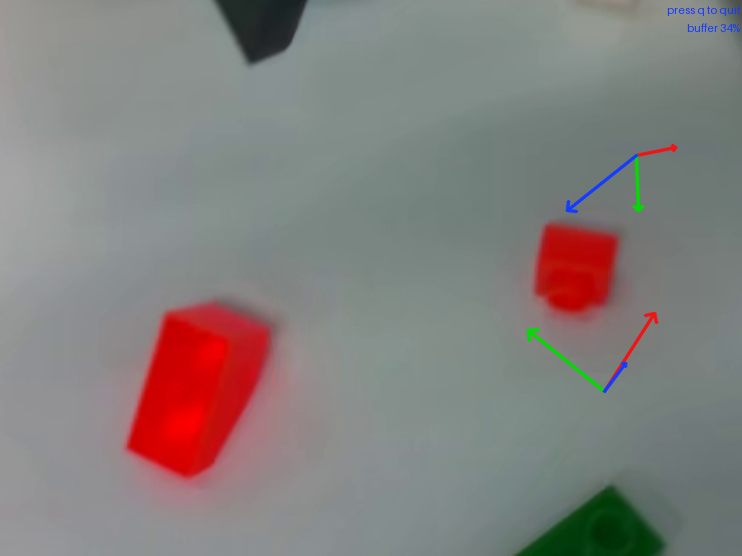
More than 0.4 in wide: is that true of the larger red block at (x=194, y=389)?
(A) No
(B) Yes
(B)

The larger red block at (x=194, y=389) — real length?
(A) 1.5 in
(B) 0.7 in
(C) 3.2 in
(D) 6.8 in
(A)

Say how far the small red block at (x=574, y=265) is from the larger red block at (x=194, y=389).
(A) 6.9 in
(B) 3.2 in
(B)

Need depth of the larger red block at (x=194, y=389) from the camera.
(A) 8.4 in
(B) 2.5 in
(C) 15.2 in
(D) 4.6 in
(A)

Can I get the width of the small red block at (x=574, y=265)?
0.6 in.

